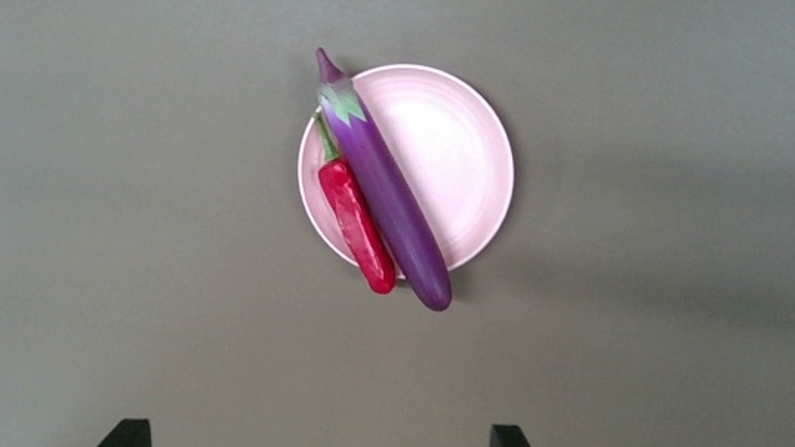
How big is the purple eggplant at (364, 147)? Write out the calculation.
Real size ≈ 24.8 cm
Edges: (317, 53), (444, 308)
Size in pixels = √((444 − 317)² + (308 − 53)²) = 285 px
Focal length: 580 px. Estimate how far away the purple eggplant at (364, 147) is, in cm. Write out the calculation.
Distance from the camera = focal length × real size ÷ size in pixels = 580 × 24.8 ÷ 285 = 50.5 cm
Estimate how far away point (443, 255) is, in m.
0.55
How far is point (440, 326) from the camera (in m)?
0.59
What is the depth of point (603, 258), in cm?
53.2
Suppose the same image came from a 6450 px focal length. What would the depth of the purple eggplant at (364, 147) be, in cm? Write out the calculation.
Distance from the camera = focal length × real size ÷ size in pixels = 6450 × 24.8 ÷ 285 = 561.3 cm
